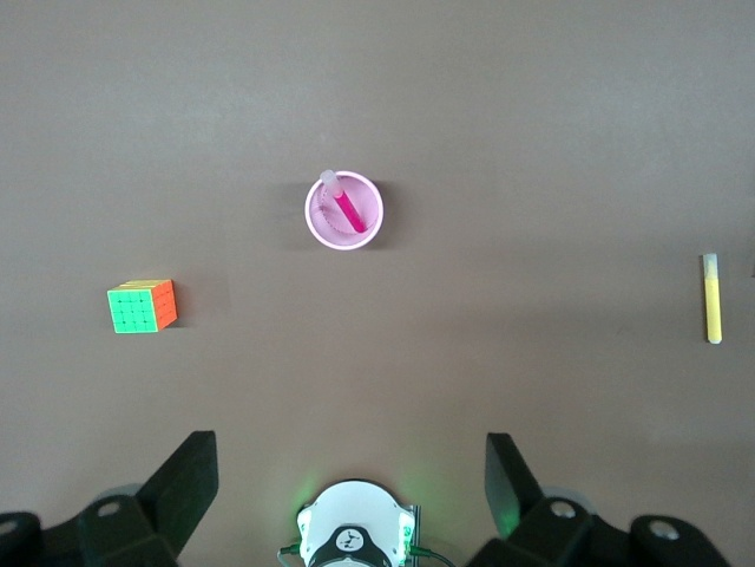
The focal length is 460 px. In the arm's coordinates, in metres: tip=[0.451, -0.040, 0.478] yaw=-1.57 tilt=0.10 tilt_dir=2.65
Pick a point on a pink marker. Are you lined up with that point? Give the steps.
Pink marker: pixel (328, 177)
Spot straight below the gripper: (390, 271)
Gap right in the picture ≈ -0.063 m
Gap up in the picture ≈ 0.121 m
Picture right, in the arm's axes = (cos(yaw), sin(yaw)) = (cos(-1.57), sin(-1.57)) = (0.001, -1.000)
Picture up, in the arm's axes = (-sin(yaw), cos(yaw)) = (1.000, 0.001)
Move = gap right · picture right + gap up · picture up = -0.063 · (0.001, -1.000) + 0.121 · (1.000, 0.001) = (0.121, 0.063) m
Target = tip + move = (0.451, -0.040) + (0.121, 0.063) = (0.572, 0.023) m
Length of the move = √(0.121² + 0.063²) = 0.136 m
Lined up (within 0.02 m)? 0.136 ≥ 0.02, so no
